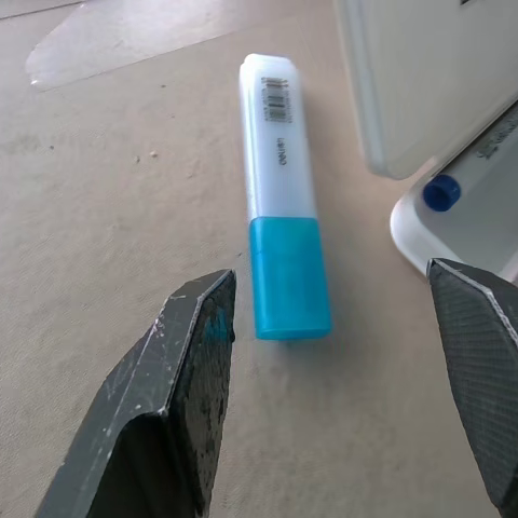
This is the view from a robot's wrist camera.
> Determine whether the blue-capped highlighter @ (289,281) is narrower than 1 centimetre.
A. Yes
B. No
B. No
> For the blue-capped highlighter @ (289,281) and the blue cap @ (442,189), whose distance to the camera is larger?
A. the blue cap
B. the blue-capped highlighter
A. the blue cap
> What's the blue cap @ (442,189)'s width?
1.3 centimetres
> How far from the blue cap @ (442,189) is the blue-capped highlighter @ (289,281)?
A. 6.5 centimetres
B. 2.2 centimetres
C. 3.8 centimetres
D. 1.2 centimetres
A. 6.5 centimetres
